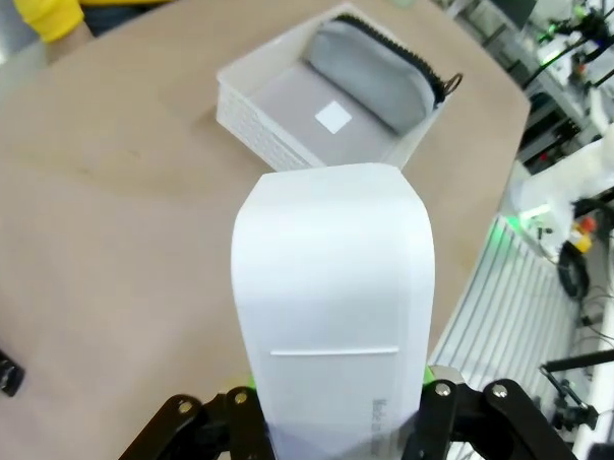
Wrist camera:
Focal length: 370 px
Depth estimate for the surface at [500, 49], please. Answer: ~152.7 cm
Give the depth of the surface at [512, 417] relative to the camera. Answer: ~7.9 cm
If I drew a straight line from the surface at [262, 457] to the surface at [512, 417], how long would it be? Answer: ~6.6 cm
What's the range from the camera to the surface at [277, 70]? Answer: ~45.9 cm
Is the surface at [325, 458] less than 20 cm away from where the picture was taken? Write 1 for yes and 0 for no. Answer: 1
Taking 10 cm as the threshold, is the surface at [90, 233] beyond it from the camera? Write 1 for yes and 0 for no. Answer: 1
